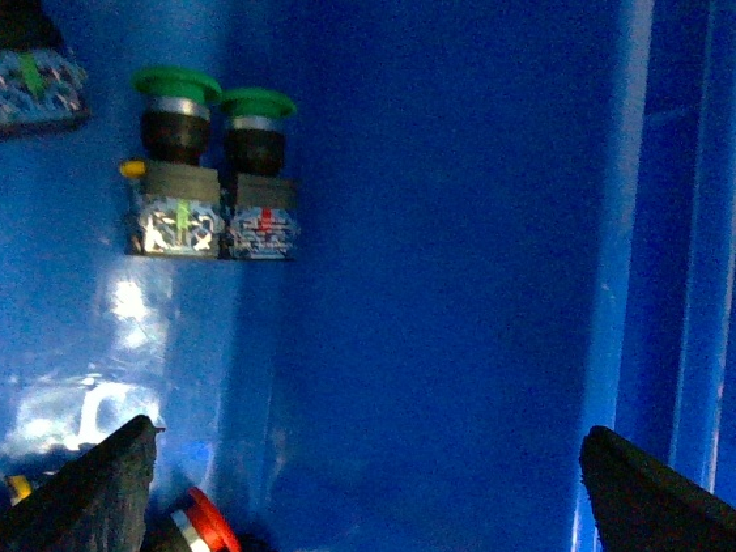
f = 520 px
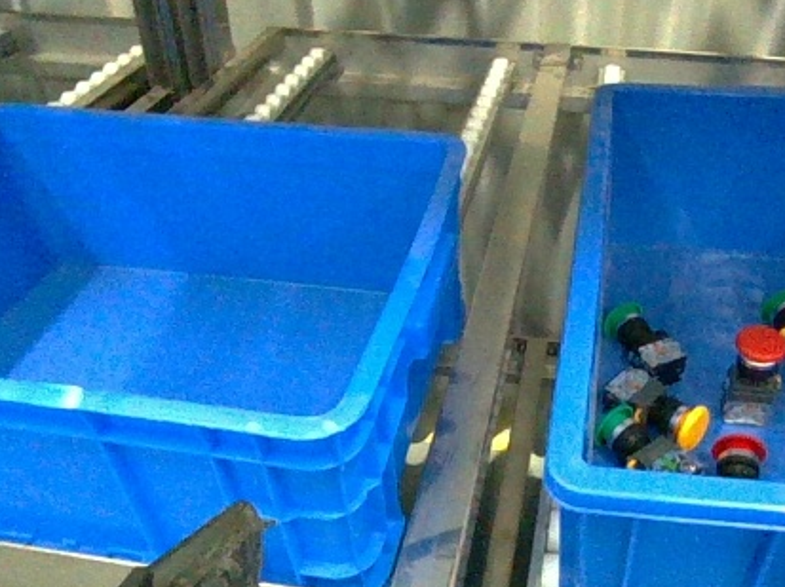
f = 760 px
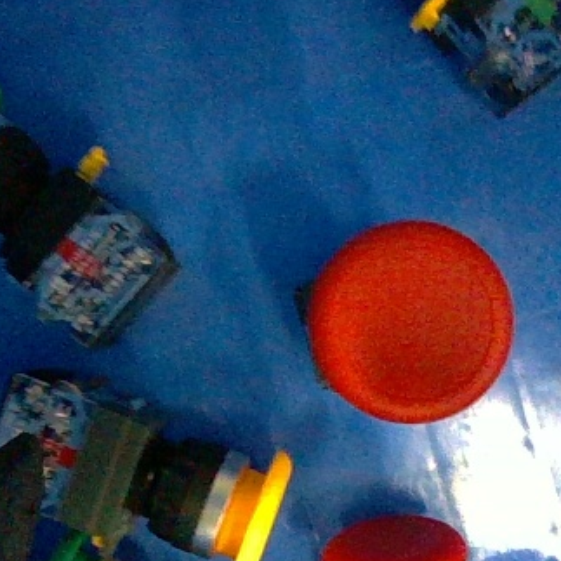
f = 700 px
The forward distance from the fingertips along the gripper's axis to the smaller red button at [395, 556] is 1.6 in.
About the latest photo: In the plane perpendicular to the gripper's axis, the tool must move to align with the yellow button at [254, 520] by 0.4 in to the left and 2.2 in down.
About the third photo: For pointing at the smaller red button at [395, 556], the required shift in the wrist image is down.
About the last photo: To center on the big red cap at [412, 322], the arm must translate right.
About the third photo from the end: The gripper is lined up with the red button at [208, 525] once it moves 2.2 in to the left and 4.8 in down.
